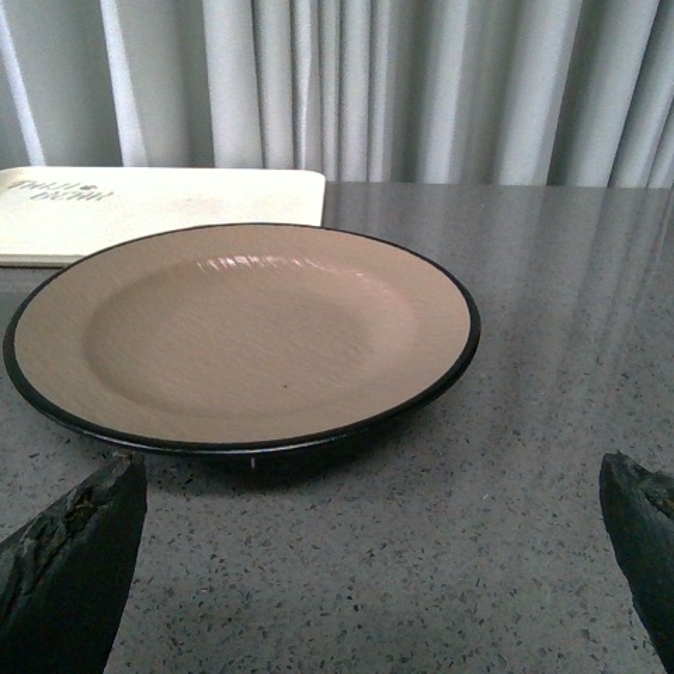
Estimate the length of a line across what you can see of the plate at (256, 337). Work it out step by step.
Actual size ≈ 21.3 cm
Edges: (4, 351), (479, 327)
Apparent size = √((479 - 4)² + (351 - 327)²) = 476 px
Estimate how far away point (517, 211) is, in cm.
59.3
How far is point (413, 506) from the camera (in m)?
0.228
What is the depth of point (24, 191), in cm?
62.4
